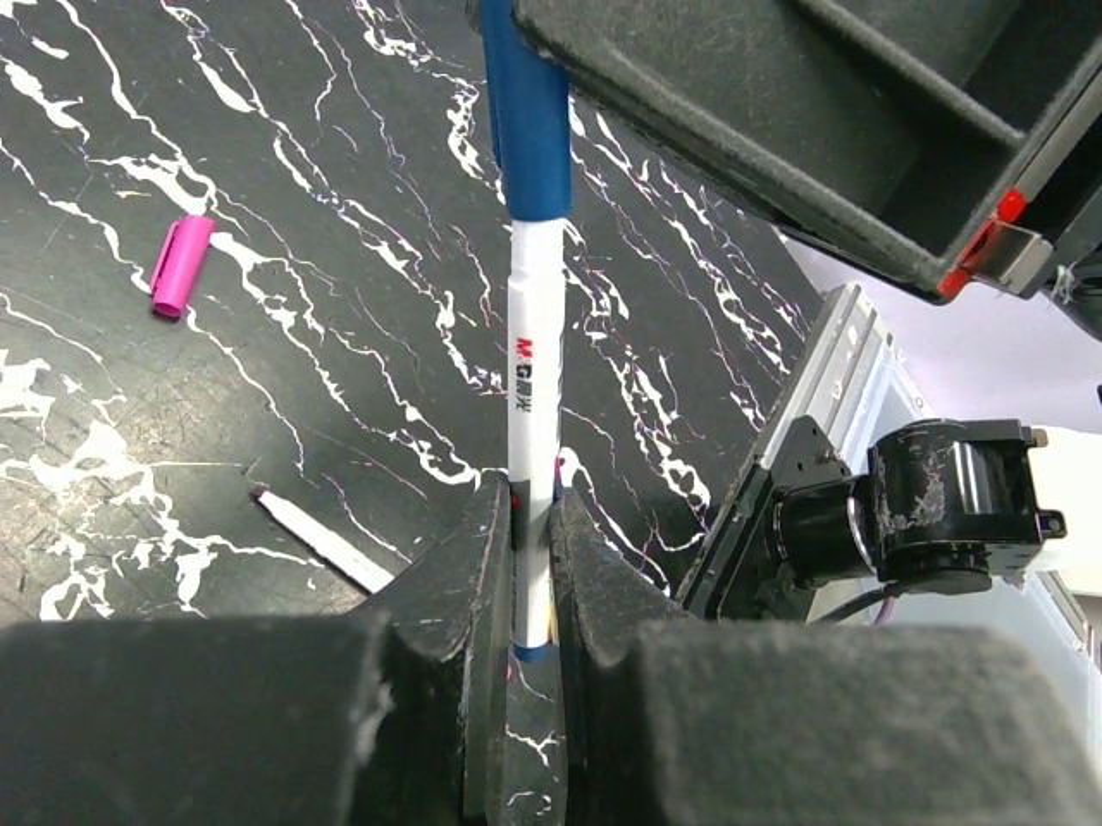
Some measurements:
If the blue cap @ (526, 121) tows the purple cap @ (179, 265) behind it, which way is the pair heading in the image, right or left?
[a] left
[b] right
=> [b] right
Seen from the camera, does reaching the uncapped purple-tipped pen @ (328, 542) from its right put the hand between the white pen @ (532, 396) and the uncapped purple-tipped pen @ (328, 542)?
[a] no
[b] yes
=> [b] yes
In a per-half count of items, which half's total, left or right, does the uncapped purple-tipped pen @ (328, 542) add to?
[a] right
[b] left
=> [b] left
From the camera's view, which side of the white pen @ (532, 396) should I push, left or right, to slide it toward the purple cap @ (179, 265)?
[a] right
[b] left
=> [a] right
